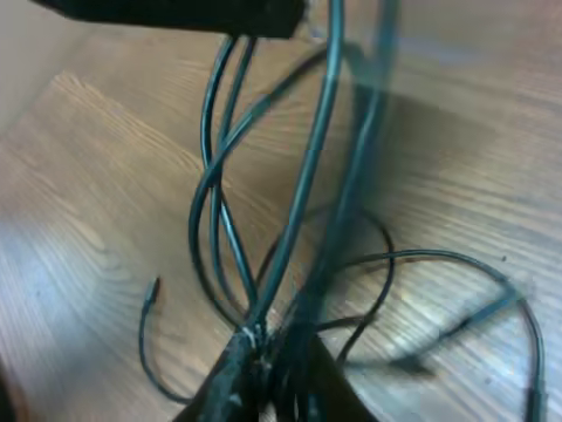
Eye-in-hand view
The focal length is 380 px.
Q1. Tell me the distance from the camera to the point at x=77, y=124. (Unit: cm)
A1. 64.4

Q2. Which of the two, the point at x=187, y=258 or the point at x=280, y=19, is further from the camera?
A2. point at x=187, y=258

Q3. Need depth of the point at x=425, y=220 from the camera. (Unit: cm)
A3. 33.3

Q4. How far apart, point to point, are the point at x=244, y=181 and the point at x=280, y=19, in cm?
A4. 30.4

